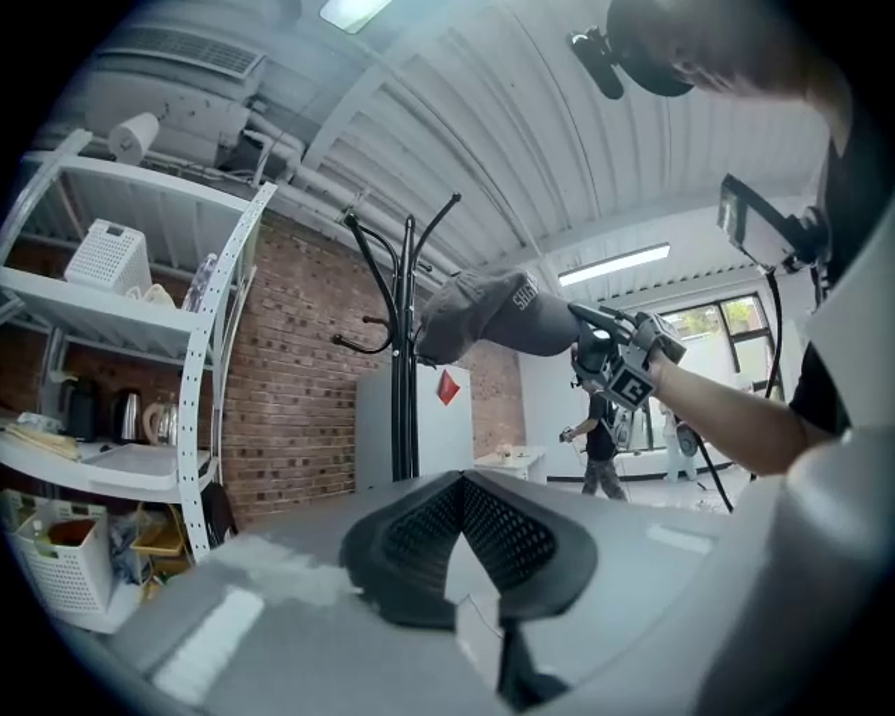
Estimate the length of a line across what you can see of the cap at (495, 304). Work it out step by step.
Physical size ≈ 11.1 cm
Endpoints: (493, 270), (498, 342)
Apparent size = √((498 − 493)² + (342 − 270)²) = 72 px
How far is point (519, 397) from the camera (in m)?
3.494
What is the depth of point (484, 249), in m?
2.055
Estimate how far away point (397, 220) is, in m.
1.638
